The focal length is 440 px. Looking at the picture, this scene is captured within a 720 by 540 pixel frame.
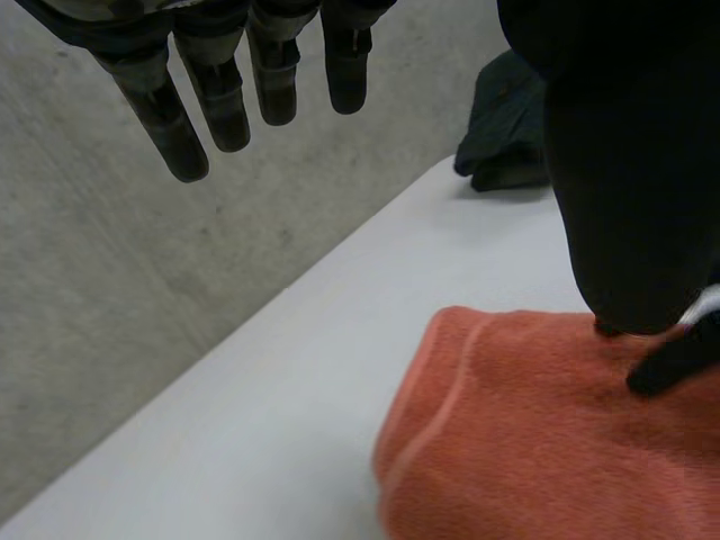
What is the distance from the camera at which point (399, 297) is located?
527 millimetres

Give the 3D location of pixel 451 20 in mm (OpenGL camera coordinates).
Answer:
(204, 571, -989)

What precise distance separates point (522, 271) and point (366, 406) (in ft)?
0.688

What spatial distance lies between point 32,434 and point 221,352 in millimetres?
240

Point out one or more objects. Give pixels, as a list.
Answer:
- towel (540, 451)

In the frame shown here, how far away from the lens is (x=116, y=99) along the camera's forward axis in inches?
22.81

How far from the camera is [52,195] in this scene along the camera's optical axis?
54.0 cm

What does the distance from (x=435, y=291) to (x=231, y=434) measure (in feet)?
0.872

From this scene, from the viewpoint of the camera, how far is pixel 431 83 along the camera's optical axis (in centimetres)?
95.6

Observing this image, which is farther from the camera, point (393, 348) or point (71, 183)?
point (71, 183)

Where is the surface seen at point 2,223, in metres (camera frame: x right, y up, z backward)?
(-0.418, 0.059, -0.511)

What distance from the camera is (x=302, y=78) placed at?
0.753 metres

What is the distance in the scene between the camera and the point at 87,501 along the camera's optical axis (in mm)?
475

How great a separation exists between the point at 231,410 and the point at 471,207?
43.4cm

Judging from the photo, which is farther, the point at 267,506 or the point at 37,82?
the point at 37,82

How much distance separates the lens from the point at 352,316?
0.544 metres

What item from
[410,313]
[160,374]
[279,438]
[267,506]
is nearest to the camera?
[267,506]

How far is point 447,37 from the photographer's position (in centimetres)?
98.1
